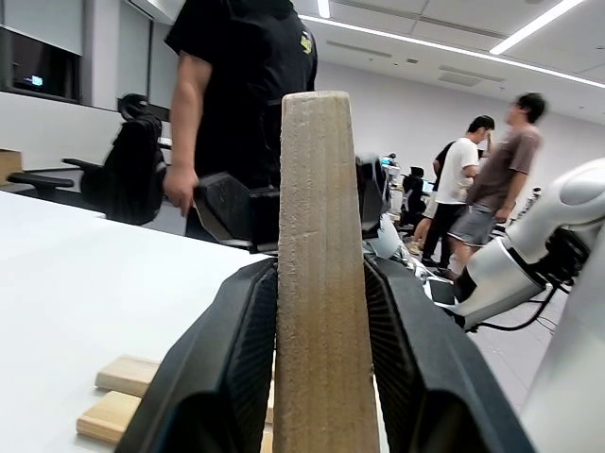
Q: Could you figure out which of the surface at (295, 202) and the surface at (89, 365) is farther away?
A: The surface at (89, 365).
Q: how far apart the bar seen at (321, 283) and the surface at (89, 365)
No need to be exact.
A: 36 cm.
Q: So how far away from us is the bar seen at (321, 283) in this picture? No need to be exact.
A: 9 cm.
